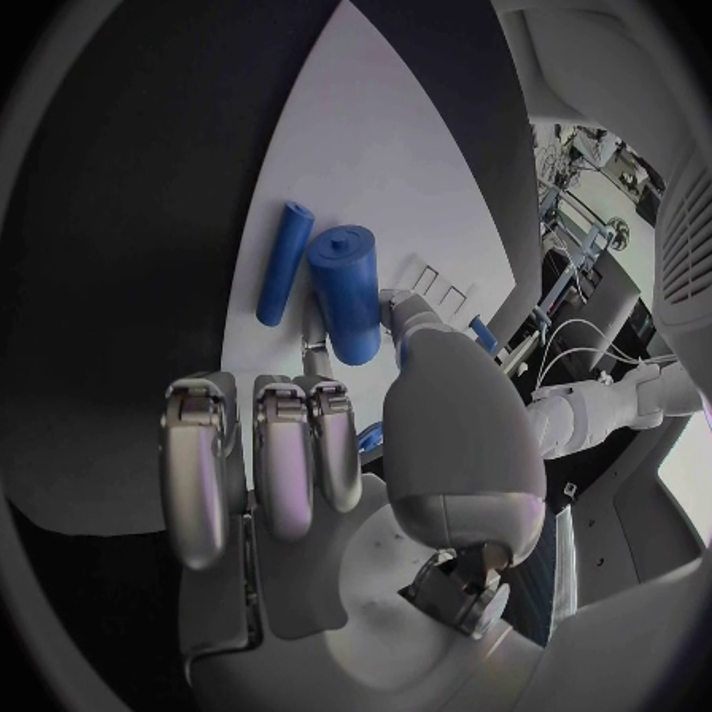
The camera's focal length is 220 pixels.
How far is the board at column 398, row 147 away from the thinner blue rod at column 282, row 263? Answer in centimetres. Round it. Tell me briefly.
Answer:
roughly 8 cm
Say how far the surface at column 336, row 212 is from the surface at column 547, row 318. Answer in centimetres. Round it. Tell me briefly.
Answer:
About 145 cm, straight-line.
What's the distance to the thick blue cylinder at column 345, row 297 from the camera position? Answer in centimetres. Round it. Tell me briefly.
Answer:
Roughly 10 cm.
Does the thinner blue rod at column 282, row 263 lie beyond 4 cm of the camera? (yes/no)
Answer:
Yes
At what distance from the camera does the board at column 398, row 147 appear? Answer in centimetres. Round it. Tell me briefly.
Answer:
Around 9 cm.
What depth does the camera see the surface at column 332, row 258 at? Answer in centimetres. Round it. Tell me briefly.
Answer:
Close to 9 cm.
Compute the depth of the surface at column 423, row 188 in camera coordinates. Answer in centimetres. Round it. Tell me briefly.
Answer:
Close to 11 cm.
